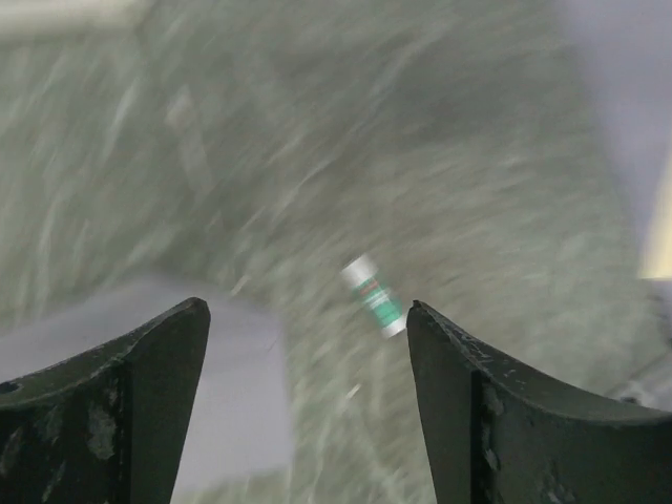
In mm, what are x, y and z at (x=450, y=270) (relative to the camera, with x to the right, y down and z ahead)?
(126, 20, 502)

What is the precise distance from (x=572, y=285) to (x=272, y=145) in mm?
426

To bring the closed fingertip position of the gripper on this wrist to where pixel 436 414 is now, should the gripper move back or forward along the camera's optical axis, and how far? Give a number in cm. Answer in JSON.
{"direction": "back", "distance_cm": 3.8}

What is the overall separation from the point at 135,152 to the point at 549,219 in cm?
50.0

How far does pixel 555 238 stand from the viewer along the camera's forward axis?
0.59 m

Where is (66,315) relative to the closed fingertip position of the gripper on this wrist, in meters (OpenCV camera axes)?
(-0.188, 0.028, 0.176)

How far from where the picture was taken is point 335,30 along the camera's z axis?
1.633ft

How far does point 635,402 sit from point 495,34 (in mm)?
528

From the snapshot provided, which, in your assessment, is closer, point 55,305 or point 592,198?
point 55,305

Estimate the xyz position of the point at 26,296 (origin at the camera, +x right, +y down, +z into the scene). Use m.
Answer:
(-0.222, 0.032, 0.317)

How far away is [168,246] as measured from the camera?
1.213 ft

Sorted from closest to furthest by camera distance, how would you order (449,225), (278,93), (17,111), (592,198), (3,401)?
(3,401)
(17,111)
(278,93)
(449,225)
(592,198)

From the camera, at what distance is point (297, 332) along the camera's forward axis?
406 millimetres

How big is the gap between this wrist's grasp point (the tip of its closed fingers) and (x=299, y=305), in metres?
0.27

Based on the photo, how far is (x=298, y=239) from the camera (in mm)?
425

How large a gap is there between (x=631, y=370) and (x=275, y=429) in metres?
0.51

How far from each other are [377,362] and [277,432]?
0.12m

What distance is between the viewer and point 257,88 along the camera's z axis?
43.8 centimetres

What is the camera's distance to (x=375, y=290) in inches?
17.44

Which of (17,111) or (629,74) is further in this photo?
(629,74)

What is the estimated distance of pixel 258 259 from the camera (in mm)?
403

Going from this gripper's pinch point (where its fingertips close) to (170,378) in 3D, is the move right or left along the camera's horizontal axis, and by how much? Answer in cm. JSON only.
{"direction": "left", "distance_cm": 3.1}

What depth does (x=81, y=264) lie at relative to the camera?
0.34 meters

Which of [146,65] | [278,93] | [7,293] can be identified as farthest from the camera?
[278,93]

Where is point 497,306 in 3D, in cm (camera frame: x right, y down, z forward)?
(18.4, 6.2, 52.2)

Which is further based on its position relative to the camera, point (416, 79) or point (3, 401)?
point (416, 79)
